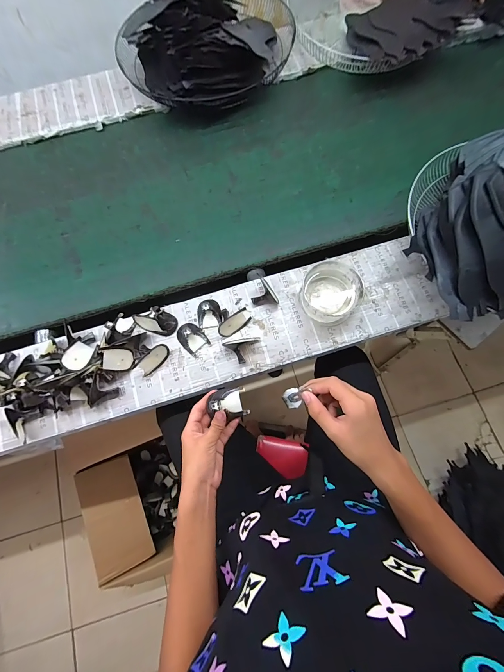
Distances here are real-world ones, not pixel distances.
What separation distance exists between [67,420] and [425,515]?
0.610 metres

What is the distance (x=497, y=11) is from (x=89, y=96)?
1182mm

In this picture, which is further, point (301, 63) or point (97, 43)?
point (97, 43)

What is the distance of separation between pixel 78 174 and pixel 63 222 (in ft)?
0.496

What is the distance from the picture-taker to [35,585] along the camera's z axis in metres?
1.163

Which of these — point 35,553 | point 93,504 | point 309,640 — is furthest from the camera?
point 35,553

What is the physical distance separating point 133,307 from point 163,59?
2.105ft

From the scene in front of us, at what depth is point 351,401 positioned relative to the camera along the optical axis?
336 mm

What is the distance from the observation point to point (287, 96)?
0.799 meters

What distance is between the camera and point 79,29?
1.197 meters

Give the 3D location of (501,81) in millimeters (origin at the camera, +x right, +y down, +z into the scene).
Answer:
(810, -828, 898)

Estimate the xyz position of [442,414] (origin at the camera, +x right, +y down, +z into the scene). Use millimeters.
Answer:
(909, 374, 1319)

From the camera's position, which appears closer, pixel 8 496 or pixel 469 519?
pixel 469 519

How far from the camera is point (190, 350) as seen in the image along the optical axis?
22.42 inches

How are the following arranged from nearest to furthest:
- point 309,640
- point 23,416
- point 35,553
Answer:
1. point 309,640
2. point 23,416
3. point 35,553

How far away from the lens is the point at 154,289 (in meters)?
0.636

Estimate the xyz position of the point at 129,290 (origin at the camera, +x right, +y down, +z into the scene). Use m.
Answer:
(-0.284, -0.106, 0.640)

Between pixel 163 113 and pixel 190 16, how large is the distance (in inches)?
8.23

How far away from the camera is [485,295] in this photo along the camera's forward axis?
19.66 inches

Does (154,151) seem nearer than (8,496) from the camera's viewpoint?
Yes

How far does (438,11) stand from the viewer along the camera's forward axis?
29.09 inches

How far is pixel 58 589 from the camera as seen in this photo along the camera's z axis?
115.1 cm

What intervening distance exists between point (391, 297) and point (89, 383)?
2.073 feet
